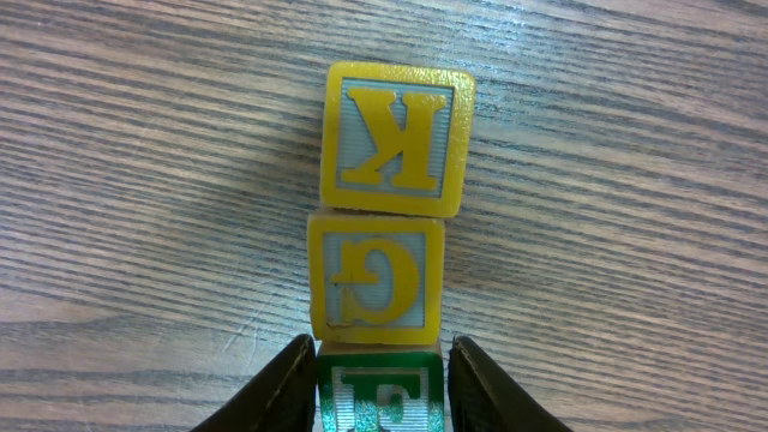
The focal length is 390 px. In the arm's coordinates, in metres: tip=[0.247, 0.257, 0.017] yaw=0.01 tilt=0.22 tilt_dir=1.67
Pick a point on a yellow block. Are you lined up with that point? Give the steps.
Yellow block: at (375, 252)
Spot straight below the gripper: (379, 357)
Offset right in the picture ≈ -0.001 m
Offset up in the picture ≈ 0.029 m
Picture right, in the arm's axes = (cos(yaw), sin(yaw)) = (cos(0.01), sin(0.01)) = (1.000, 0.010)
Picture up, in the arm's axes = (-sin(yaw), cos(yaw)) = (-0.010, 1.000)
Move = offset right × picture right + offset up × picture up = -0.001 × (1.000, 0.010) + 0.029 × (-0.010, 1.000) = (-0.001, 0.029) m
Goal = tip + move = (0.247, 0.257) + (-0.001, 0.029) = (0.246, 0.286) m
Distance to move = √((-0.001)² + 0.029²) = 0.029 m
Lined up (within 0.02 m)? 0.029 ≥ 0.02, so no
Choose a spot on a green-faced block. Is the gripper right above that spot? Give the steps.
Green-faced block: at (379, 385)
Spot straight below the gripper: (379, 357)
Offset right in the picture ≈ 0.000 m
Offset up in the picture ≈ -0.001 m
Picture right, in the arm's axes = (cos(yaw), sin(yaw)) = (cos(0.01), sin(0.01)) = (1.000, 0.010)
Picture up, in the arm's axes = (-sin(yaw), cos(yaw)) = (-0.010, 1.000)
Move = offset right × picture right + offset up × picture up = 0.000 × (1.000, 0.010) + (-0.001) × (-0.010, 1.000) = (0.000, -0.001) m
Goal = tip + move = (0.247, 0.257) + (0.000, -0.001) = (0.247, 0.256) m
Distance to move = √(0.000² + (-0.001)²) = 0.001 m
Lined up (within 0.02 m)? 0.001 < 0.02, so yes
